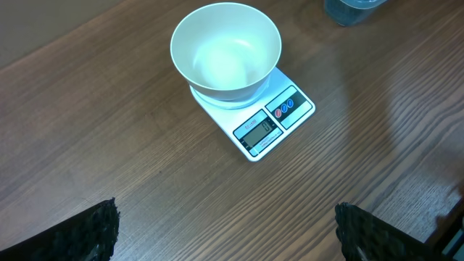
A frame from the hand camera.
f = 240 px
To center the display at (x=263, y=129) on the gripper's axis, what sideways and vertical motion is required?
right by 0.052 m; down by 0.098 m
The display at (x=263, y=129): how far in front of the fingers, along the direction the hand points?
0.283 m
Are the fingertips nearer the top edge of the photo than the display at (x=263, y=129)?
no
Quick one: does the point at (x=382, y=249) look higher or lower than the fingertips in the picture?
lower
